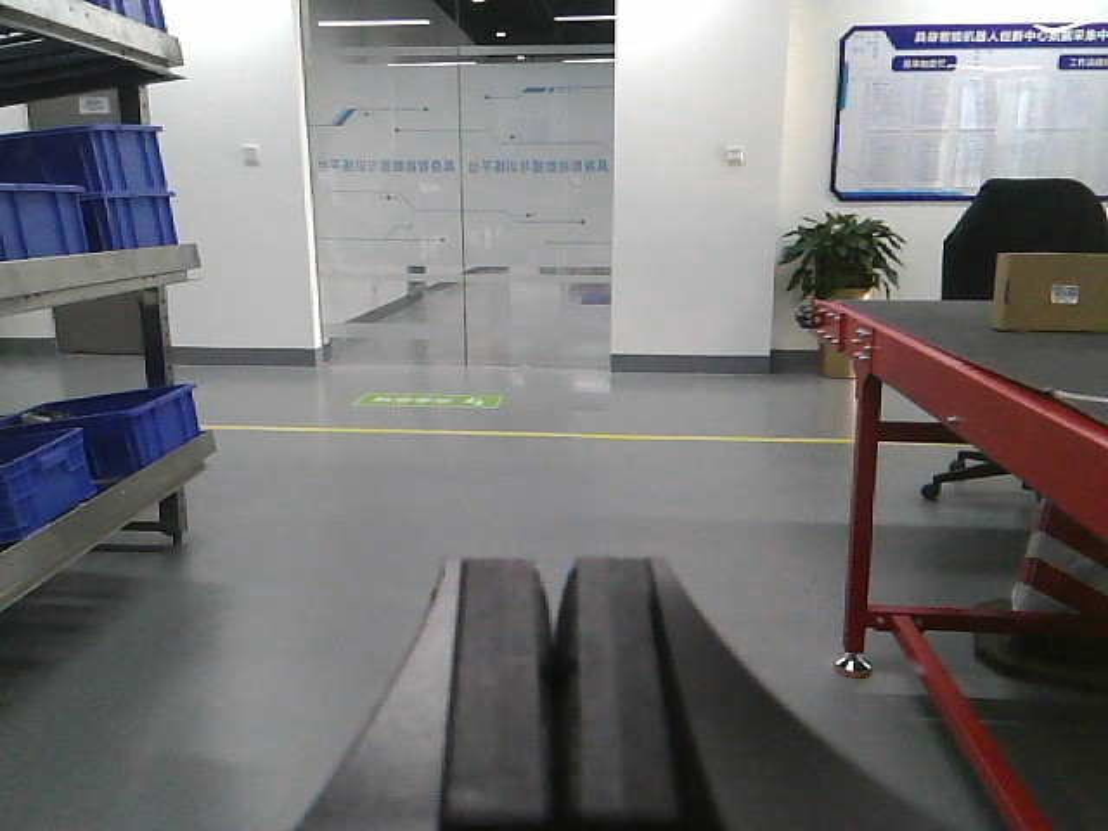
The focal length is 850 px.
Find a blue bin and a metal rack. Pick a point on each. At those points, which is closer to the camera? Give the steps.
Blue bin: at (40, 215), depth ≈ 174.2 cm
Metal rack: at (63, 59), depth ≈ 198.9 cm
Comparison: 174.2 < 198.9
Answer: blue bin
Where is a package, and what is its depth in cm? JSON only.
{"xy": [1048, 293], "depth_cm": 159.3}
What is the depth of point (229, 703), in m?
1.752
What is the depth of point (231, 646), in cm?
197.3
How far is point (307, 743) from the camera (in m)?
1.619
